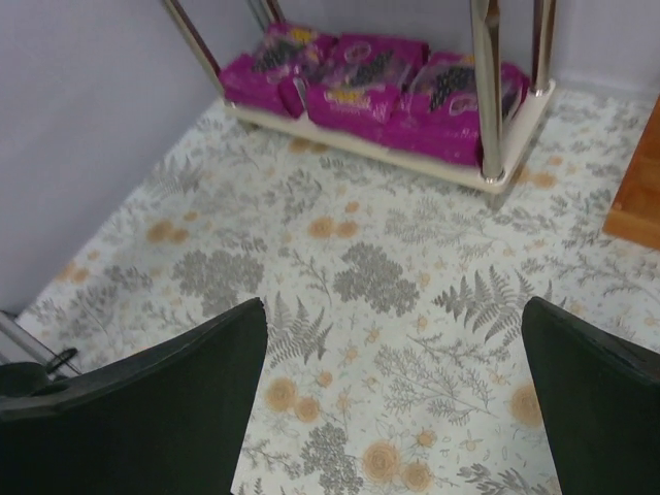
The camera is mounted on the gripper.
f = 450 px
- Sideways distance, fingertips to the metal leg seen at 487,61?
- 84 mm right
